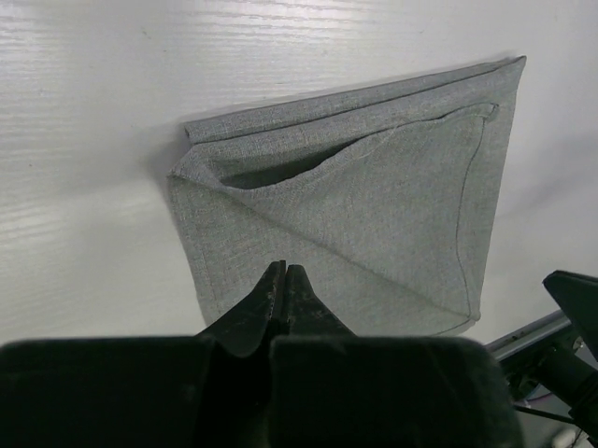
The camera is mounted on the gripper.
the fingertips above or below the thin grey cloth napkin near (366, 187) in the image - below
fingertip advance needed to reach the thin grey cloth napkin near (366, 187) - 94mm
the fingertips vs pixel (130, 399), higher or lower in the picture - higher
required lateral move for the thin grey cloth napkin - right
